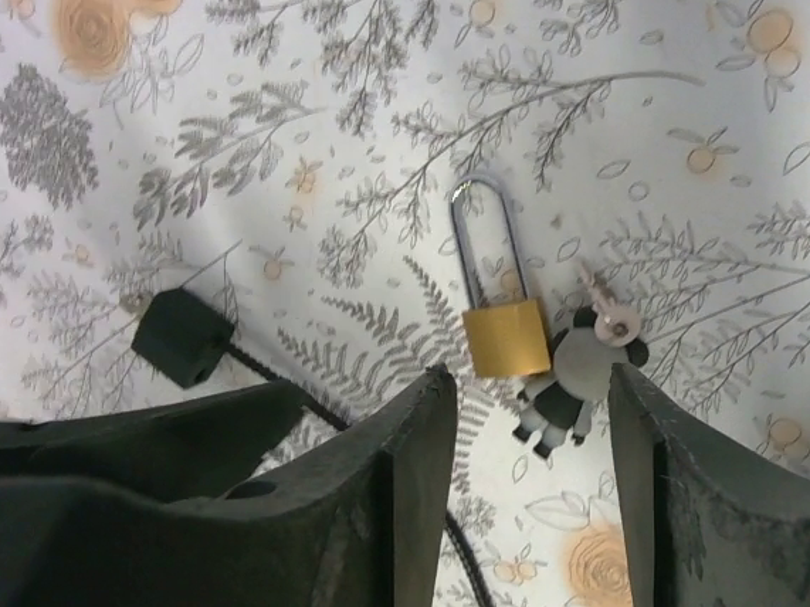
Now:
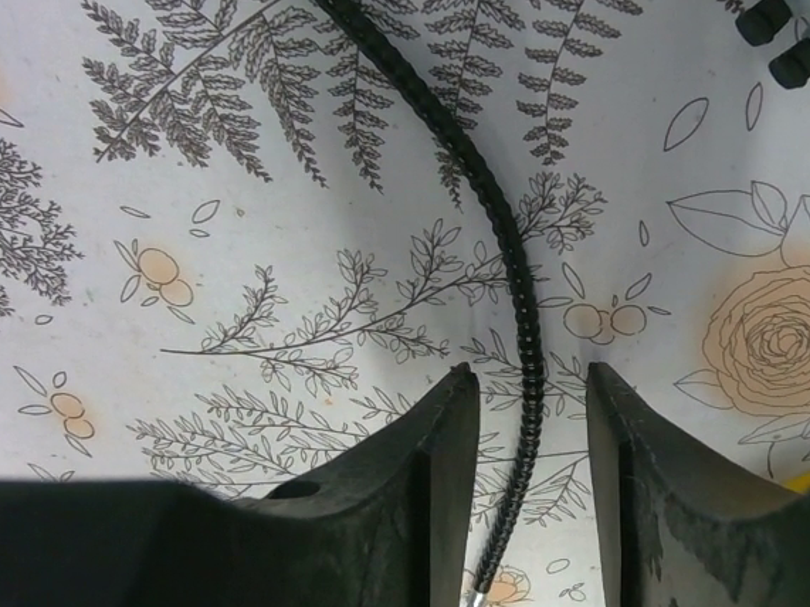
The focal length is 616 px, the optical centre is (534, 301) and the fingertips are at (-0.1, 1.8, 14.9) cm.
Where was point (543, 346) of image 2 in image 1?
[487, 587]
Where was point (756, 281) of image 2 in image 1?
[585, 543]
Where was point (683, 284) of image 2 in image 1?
[548, 546]
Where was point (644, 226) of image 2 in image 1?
[518, 519]
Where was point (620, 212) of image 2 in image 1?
[504, 513]
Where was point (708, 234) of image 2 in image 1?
[551, 520]
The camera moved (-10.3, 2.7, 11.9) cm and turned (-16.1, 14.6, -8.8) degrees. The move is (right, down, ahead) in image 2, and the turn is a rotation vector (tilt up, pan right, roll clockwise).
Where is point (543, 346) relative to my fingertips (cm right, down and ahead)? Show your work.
Match in image 1: (487, 587)
Lens distortion: small
Corrected for the turn = (487, 587) rotated by (16.1, -14.6, 8.8) degrees = (303, 385)
Shift in x = 303 - 543 = -240 px
Pixels from centre = 303 - 534 = -231 px
Depth = (focal length * move right - pixels from centre * move ahead) / shift = (616 * (-10.3) - (-231) * 11.9) / (-240) = (-6344.8 - (-2748.9)) / (-240) = -3595.9 / (-240) = 15.0 cm
Right of the camera = (x - centre x) * depth / focal length = (543 - 534) * 15.0 / 616 = 0.2 cm
Down from the camera = (y - centre y) * depth / focal length = (346 - 301) * 15.0 / 616 = 1.1 cm
Offset = (right, down, depth) - fingertips = (0.2, 1.1, 15.0) - (-0.1, 1.8, 14.9) = (0.3, -0.7, 0.1) cm
Between the fingers? maybe
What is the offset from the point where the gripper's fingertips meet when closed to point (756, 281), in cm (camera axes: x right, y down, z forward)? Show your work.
Match in image 1: (585, 543)
Lens distortion: small
Corrected for the turn = (585, 543) rotated by (16.1, -14.6, 8.8) degrees = (405, 354)
Shift in x = 405 - 756 = -351 px
Pixels from centre = 405 - 534 = -129 px
Depth = (focal length * move right - pixels from centre * move ahead) / shift = (616 * (-10.3) - (-129) * 11.9) / (-351) = (-6344.8 - (-1535.1)) / (-351) = -4809.7 / (-351) = 13.7 cm
Right of the camera = (x - centre x) * depth / focal length = (756 - 534) * 13.7 / 616 = 4.9 cm
Down from the camera = (y - centre y) * depth / focal length = (281 - 301) * 13.7 / 616 = -0.4 cm
Offset = (right, down, depth) - fingertips = (4.9, -0.4, 13.7) - (-0.1, 1.8, 14.9) = (5.0, -2.2, -1.2) cm
Between the fingers? no
